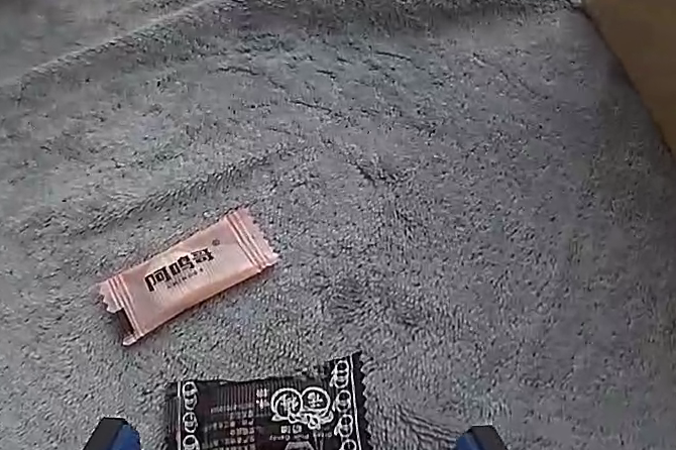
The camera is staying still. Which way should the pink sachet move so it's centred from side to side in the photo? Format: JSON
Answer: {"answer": "right"}
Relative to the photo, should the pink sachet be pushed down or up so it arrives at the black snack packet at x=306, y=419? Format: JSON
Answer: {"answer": "down"}
